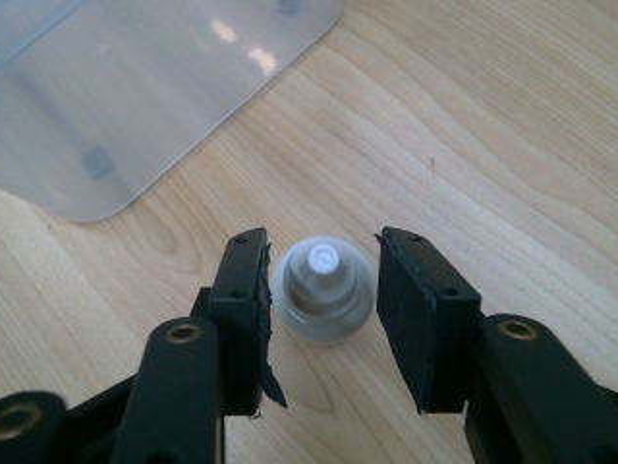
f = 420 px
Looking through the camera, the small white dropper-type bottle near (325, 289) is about 11 cm away.
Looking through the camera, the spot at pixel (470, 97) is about 19 cm away.
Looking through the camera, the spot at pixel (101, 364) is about 16 cm away.
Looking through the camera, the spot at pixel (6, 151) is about 12 cm away.
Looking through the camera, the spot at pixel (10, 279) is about 17 cm away.
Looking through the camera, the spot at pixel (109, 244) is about 17 cm away.
